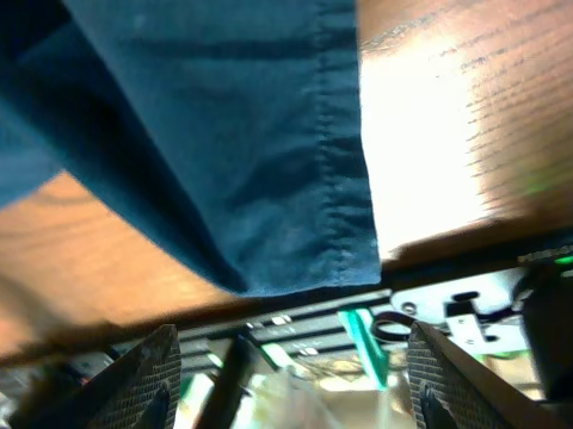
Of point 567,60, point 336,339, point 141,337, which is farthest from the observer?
point 141,337

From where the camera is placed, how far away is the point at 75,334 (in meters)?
0.439

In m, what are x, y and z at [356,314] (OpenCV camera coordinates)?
(0.049, 0.071, 0.274)

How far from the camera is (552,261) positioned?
0.201 meters

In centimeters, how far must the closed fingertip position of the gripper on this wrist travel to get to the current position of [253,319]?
22.6

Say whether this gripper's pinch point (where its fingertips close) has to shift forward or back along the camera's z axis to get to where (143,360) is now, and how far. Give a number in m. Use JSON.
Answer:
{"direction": "back", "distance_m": 0.020}

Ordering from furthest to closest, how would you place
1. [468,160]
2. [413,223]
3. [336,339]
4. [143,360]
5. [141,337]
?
[141,337]
[336,339]
[413,223]
[468,160]
[143,360]

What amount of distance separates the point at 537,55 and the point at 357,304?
17.9cm

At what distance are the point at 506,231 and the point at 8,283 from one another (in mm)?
471

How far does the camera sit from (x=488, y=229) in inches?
9.02

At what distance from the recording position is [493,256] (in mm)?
227

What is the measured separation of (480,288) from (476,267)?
13 mm

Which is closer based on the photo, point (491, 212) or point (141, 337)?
point (491, 212)

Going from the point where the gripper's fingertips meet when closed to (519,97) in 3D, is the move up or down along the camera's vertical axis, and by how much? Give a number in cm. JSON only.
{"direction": "up", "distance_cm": 9.1}

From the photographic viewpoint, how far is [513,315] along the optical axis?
0.735ft

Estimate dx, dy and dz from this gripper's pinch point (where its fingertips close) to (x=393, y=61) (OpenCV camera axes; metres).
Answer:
(0.052, -0.111, 0.097)

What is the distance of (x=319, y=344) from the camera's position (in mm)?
307

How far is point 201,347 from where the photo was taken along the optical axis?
1.160 feet

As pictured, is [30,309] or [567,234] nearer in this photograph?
[567,234]

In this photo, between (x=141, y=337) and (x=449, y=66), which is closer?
(x=449, y=66)

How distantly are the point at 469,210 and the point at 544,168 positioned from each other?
44 millimetres

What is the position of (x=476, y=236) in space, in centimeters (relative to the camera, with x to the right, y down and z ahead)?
(11.6, 1.3, 23.4)

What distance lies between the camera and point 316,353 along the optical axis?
0.314 meters

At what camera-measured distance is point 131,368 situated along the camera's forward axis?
0.235 feet

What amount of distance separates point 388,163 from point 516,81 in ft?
0.242

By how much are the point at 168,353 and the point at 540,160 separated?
0.665 ft

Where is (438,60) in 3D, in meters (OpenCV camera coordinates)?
(0.074, -0.075, 0.186)
